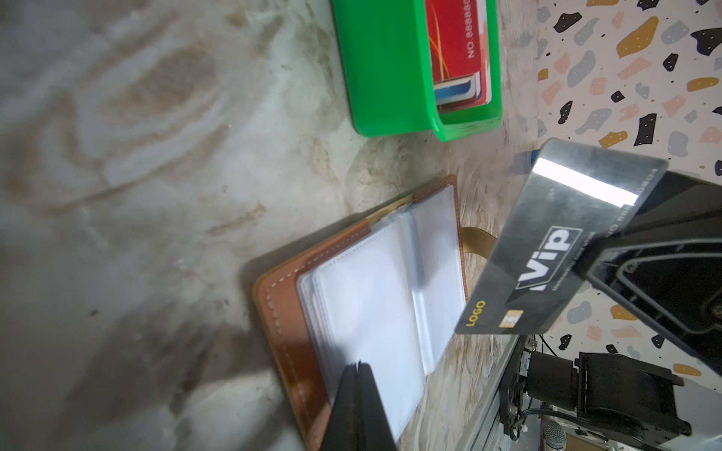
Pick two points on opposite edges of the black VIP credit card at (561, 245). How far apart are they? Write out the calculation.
Real span ≈ 8.5 cm
Endpoints: (520, 333), (608, 149)
Span in pixels = sqrt((608 - 520)^2 + (333 - 149)^2) = 204 px
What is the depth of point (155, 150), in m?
0.06
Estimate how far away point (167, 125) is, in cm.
6.4
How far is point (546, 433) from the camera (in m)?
0.62
